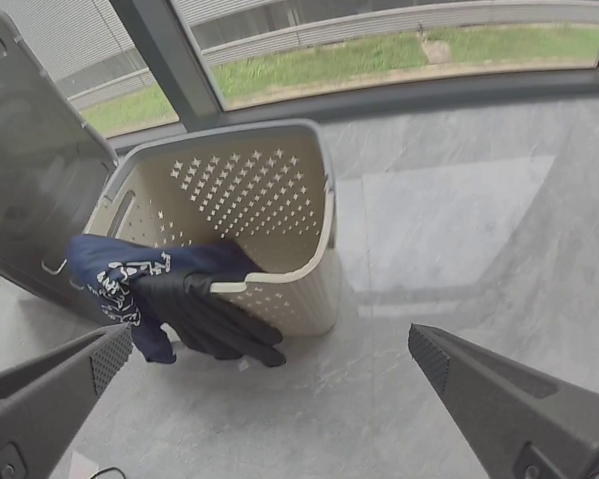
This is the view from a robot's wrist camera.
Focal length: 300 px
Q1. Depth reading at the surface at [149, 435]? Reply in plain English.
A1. Around 56.6 cm.

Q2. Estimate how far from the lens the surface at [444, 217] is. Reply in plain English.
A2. The depth is 68.1 cm.

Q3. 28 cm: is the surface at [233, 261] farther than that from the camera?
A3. yes

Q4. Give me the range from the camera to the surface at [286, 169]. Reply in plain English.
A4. Close to 51.0 cm.

